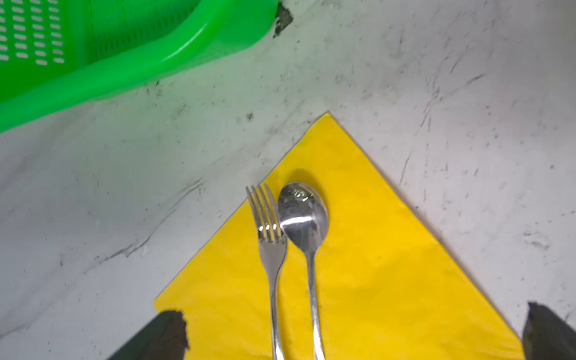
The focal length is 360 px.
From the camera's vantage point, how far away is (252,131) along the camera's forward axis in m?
0.271

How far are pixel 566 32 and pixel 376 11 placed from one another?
0.115 meters

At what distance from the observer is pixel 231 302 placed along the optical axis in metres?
0.283

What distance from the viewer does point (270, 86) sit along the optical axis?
0.860ft

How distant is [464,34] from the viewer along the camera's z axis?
0.198 meters

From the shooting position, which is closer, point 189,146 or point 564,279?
point 564,279

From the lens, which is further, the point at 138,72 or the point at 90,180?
the point at 90,180

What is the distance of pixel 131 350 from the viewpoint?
0.298 feet

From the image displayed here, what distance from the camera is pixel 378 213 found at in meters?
0.227

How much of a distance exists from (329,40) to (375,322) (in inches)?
6.93

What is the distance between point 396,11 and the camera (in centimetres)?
21.6

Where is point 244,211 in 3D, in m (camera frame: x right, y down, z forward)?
(-0.029, 0.019, 0.276)

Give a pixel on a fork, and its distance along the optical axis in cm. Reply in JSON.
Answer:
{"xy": [273, 282], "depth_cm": 26.3}

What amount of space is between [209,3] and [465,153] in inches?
6.35

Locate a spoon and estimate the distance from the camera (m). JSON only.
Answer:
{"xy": [311, 287], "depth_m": 0.251}

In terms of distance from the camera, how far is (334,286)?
245 millimetres

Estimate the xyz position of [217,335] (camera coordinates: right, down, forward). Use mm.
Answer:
(-47, 103, 290)

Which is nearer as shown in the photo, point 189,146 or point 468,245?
point 468,245

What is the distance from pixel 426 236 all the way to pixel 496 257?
0.041 m
